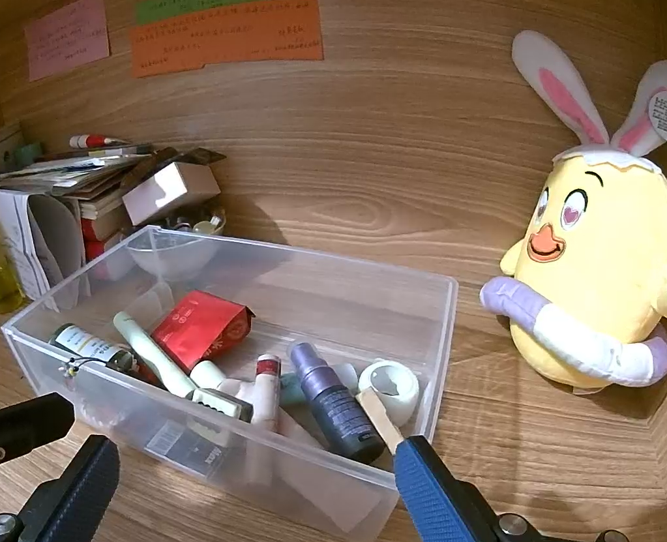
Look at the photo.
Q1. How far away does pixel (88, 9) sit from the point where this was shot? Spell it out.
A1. Thirty-three centimetres

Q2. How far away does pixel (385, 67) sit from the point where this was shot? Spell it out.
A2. Thirty-three centimetres

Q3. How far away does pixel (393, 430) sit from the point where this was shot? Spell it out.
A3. Twenty centimetres

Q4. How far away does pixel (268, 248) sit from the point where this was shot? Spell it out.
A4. Twenty-nine centimetres

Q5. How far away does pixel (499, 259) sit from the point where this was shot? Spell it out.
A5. Thirty-eight centimetres

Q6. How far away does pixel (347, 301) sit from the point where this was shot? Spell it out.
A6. Twenty-nine centimetres

